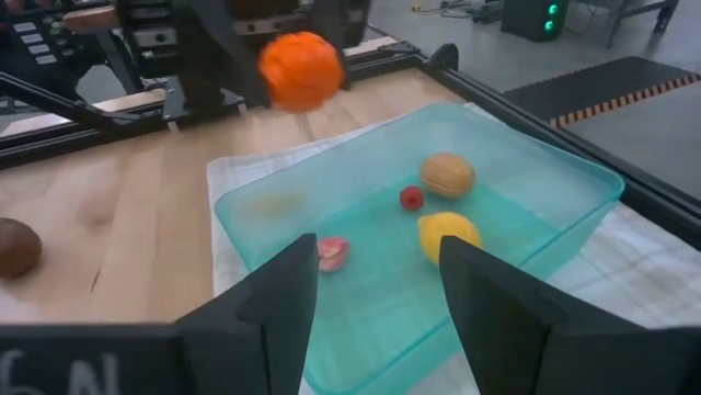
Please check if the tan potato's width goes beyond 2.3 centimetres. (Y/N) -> Y
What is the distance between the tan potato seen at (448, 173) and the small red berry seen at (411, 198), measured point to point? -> Roughly 4.1 centimetres
